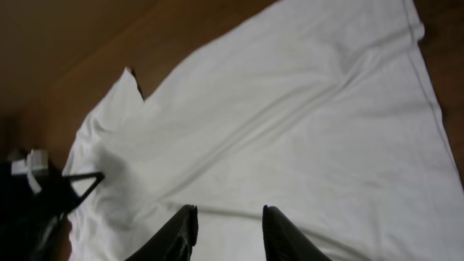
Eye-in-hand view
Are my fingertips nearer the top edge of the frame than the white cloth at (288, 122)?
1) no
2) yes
1
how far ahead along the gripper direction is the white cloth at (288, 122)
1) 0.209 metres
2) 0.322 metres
1
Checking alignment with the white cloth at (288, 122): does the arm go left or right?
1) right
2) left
1
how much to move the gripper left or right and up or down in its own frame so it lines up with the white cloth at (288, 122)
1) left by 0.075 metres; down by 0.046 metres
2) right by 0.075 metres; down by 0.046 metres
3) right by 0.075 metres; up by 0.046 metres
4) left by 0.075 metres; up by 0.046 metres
2
